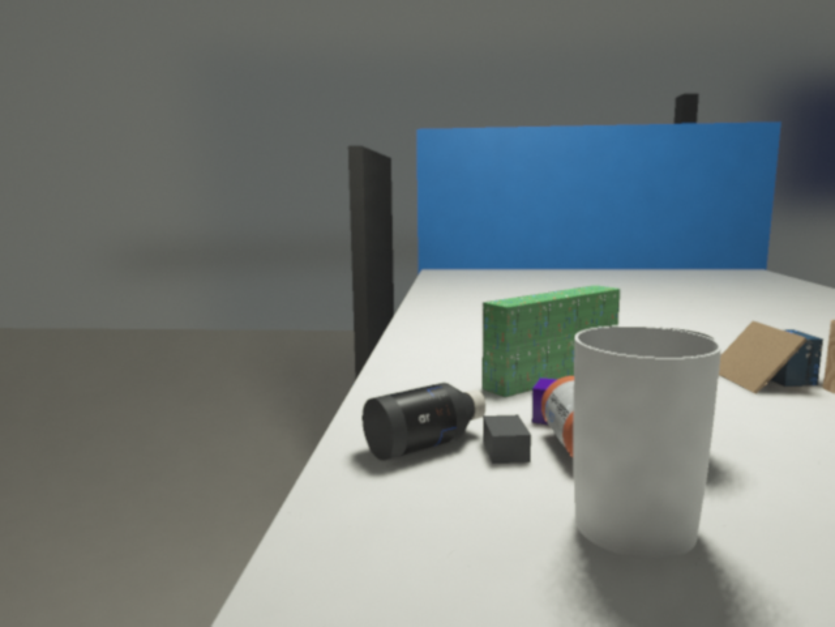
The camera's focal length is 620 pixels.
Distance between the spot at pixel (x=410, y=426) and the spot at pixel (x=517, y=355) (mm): 229 mm
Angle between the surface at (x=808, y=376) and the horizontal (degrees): 90 deg
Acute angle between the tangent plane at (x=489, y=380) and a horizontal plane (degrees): 90 deg
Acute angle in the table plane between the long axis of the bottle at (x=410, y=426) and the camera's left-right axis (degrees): 34 deg
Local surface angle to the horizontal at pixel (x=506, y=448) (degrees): 90 deg
